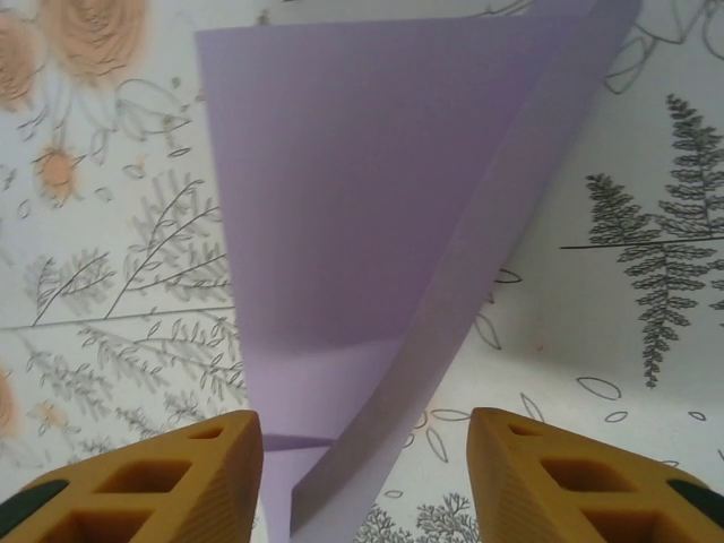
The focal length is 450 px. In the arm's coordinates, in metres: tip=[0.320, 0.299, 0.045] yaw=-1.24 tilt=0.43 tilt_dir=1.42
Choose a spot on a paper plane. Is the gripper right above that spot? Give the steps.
Paper plane: at (339, 226)
Where the gripper would land: (406, 371)
Gap right in the image ≈ -0.018 m
Gap up in the image ≈ 0.038 m
Image right, in the arm's axes = (cos(yaw), sin(yaw)) = (cos(-1.24), sin(-1.24)) = (0.325, -0.946)
Image up, in the arm's axes = (-sin(yaw), cos(yaw)) = (0.946, 0.325)
Move = gap right × image right + gap up × image up = -0.018 × (0.325, -0.946) + 0.038 × (0.946, 0.325) = (0.030, 0.029) m
Target = tip + move = (0.320, 0.299) + (0.030, 0.029) = (0.350, 0.328) m
Distance to move = √(0.030² + 0.029²) = 0.042 m
Lined up (within 0.02 m)? 0.042 ≥ 0.02, so no
